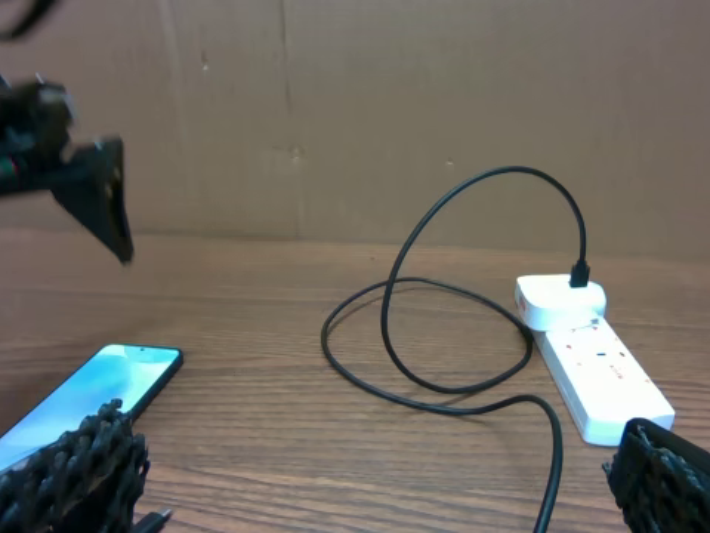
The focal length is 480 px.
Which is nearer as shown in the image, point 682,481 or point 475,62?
point 682,481

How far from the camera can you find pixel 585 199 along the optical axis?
559 millimetres

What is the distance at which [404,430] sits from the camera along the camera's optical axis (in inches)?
13.22

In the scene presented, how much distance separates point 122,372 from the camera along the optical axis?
0.394 m

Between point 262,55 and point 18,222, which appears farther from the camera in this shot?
point 18,222

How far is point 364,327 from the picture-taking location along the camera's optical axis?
17.88 inches

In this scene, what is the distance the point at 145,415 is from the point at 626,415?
33.7 centimetres

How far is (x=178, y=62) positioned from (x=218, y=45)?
0.056 m

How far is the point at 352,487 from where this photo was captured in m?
0.296

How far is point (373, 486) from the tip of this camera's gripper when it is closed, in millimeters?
225

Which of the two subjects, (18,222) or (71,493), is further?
(18,222)

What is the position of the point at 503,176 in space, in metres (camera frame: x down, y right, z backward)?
(-0.107, 0.179, -0.565)

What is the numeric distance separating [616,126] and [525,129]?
9.9cm

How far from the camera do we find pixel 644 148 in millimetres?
521

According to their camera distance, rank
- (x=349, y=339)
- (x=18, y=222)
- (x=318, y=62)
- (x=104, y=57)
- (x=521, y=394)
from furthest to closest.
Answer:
(x=18, y=222)
(x=104, y=57)
(x=318, y=62)
(x=349, y=339)
(x=521, y=394)

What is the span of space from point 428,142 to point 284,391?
33.8cm

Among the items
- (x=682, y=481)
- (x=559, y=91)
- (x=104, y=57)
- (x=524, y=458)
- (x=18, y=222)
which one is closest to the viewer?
(x=682, y=481)

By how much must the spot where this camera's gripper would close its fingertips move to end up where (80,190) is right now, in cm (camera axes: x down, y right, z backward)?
(-7.5, -15.1, -16.9)

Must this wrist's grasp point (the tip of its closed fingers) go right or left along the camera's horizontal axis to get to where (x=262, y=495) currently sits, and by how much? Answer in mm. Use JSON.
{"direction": "left", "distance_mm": 62}

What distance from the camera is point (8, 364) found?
1.390 feet

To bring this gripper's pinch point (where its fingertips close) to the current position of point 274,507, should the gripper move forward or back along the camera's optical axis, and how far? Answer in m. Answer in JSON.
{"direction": "forward", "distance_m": 0.193}

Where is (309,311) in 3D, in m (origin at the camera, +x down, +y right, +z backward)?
(0.045, -0.044, -0.483)

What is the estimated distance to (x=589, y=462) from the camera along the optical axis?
0.301 meters

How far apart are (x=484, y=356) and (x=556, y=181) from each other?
0.869 ft

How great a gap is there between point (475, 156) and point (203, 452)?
0.423m

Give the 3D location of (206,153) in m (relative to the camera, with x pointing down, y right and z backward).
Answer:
(-0.144, -0.187, -0.621)

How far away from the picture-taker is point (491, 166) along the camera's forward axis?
1.846 ft
